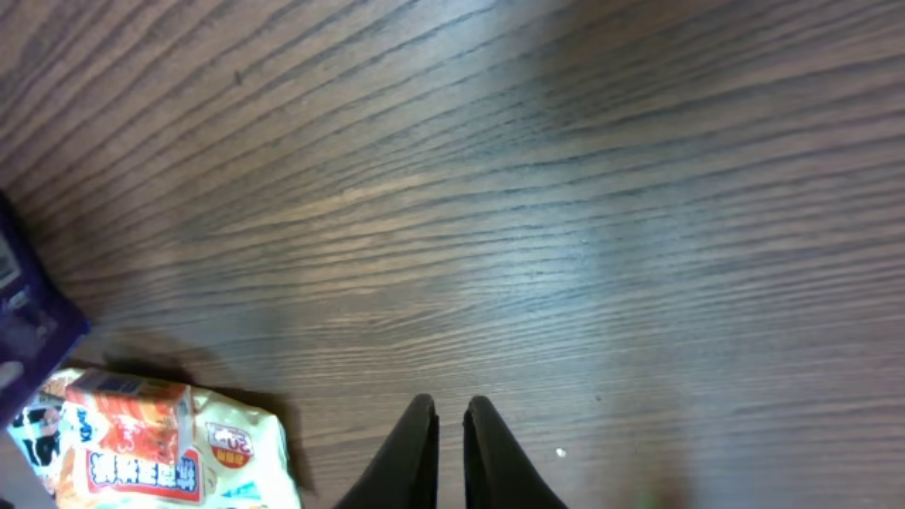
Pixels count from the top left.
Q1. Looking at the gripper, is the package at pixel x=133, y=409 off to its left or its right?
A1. That's left.

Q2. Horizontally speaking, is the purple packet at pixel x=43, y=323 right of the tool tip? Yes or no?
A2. no

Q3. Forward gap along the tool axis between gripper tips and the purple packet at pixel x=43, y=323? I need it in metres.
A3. About 0.156 m.

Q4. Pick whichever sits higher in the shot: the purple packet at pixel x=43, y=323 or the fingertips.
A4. The purple packet at pixel x=43, y=323 is higher in the shot.

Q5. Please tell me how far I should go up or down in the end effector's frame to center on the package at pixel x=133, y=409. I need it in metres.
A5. The gripper's vertical error to the package at pixel x=133, y=409, expressed in its own frame, is 0.147 m down.

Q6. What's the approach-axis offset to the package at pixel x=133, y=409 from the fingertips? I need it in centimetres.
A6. Estimated 15.6 cm.

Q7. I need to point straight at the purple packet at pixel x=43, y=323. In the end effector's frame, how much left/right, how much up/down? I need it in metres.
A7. Move the gripper 0.243 m to the left and 0.080 m down.

